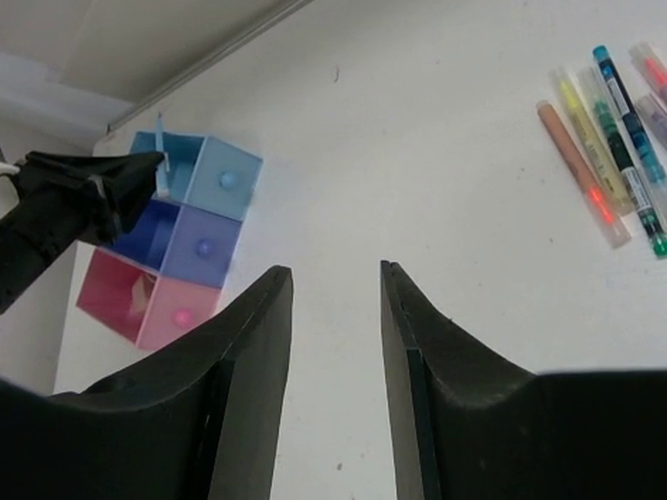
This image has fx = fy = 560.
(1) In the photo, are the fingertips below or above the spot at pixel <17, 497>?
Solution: Above.
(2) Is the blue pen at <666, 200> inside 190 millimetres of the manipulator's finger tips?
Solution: No.
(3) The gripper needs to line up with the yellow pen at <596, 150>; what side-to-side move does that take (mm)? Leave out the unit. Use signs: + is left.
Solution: -169
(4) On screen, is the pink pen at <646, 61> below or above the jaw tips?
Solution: Above.
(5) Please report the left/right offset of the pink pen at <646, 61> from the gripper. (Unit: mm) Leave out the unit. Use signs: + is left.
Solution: -201
